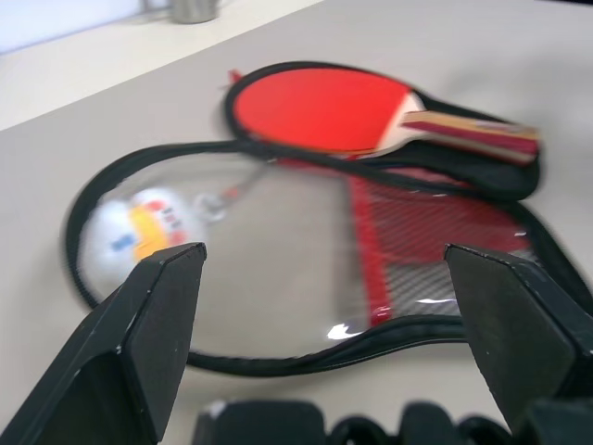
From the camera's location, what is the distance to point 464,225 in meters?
0.23

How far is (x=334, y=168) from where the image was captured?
0.26m

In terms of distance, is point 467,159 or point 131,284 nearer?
point 131,284

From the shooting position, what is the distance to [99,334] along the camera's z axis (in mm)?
61

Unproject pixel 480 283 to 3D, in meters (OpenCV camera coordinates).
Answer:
(0.044, 0.014, 0.086)

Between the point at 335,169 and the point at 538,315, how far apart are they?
8.11 inches

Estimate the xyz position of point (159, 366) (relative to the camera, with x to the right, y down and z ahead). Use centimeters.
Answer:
(-2.6, 2.7, 7.0)

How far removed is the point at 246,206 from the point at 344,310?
0.333 ft

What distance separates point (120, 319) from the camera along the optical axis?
63 millimetres

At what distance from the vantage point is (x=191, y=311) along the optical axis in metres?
0.09

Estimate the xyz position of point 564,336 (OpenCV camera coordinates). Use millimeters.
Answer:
(45, 19, 60)

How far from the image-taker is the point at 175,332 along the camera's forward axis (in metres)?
0.08

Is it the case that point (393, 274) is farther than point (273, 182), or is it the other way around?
point (273, 182)

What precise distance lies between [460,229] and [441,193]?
3.0 cm

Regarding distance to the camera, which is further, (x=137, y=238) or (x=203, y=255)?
(x=137, y=238)

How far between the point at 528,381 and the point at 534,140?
0.25 m

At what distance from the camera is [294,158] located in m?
0.27

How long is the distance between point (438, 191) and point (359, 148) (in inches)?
2.63

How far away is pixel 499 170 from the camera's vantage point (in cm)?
26.5

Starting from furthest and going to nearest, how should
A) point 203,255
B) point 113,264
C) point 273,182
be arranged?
point 273,182 → point 113,264 → point 203,255

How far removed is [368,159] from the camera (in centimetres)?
26.4

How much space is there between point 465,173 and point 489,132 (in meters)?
0.05

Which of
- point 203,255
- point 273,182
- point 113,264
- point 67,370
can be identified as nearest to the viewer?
point 67,370
